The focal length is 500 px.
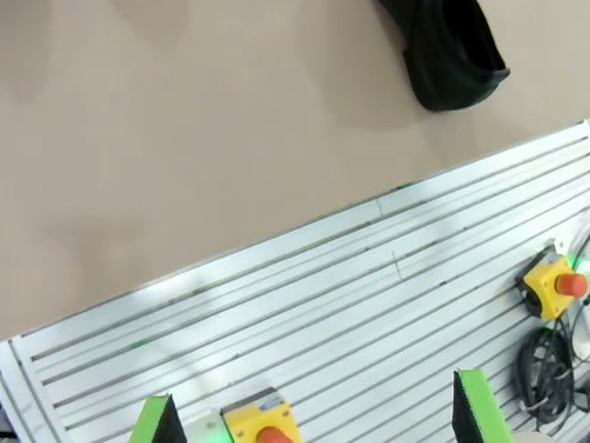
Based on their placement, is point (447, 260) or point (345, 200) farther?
point (447, 260)

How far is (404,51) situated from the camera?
499mm

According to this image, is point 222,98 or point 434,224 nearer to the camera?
point 222,98

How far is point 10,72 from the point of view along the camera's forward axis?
373 mm

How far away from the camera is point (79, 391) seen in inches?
20.53

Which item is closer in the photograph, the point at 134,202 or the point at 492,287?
the point at 134,202

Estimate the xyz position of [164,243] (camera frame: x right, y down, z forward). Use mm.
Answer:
(-112, 18, 422)

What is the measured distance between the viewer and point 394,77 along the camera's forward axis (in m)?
0.502

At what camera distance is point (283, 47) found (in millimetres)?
459

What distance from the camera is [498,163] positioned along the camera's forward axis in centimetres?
72.3

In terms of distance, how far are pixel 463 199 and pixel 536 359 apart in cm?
29.9

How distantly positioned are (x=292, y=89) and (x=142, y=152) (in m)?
0.152

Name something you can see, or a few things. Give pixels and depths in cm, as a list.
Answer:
- slatted white panel (390, 315): 66.1 cm

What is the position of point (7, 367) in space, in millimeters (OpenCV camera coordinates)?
(-332, 162, 493)

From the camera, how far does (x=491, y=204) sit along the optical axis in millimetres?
719

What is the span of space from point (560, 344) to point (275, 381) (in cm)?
49.9

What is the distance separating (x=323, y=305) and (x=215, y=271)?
0.145m

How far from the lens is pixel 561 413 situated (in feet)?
2.470
